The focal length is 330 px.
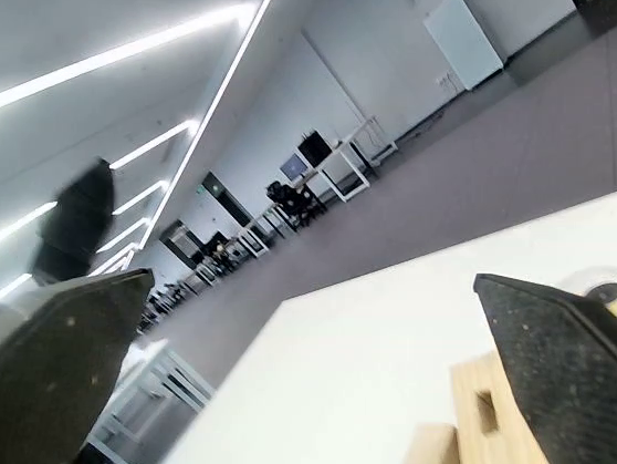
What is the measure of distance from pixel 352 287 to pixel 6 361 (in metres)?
0.598

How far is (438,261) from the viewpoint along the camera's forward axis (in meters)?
0.471

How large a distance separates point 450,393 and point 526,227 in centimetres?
22.3

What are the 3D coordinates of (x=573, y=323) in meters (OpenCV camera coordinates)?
(0.048, 0.017, 0.058)

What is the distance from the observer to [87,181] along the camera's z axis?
0.198 meters

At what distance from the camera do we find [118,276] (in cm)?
8.2

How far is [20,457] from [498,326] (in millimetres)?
100

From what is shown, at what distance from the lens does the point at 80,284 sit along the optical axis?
0.072 meters

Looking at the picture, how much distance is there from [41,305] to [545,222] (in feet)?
1.443

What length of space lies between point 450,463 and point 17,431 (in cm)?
24.9

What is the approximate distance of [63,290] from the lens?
0.067 metres

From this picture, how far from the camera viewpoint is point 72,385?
0.208ft

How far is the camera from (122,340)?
80mm

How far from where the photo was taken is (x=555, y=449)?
0.063 meters

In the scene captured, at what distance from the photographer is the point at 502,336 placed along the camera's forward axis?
0.268 feet

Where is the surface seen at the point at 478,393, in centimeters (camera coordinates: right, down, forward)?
(12.6, 12.0, 23.9)

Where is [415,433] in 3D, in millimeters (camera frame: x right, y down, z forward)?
(82, 155, 247)
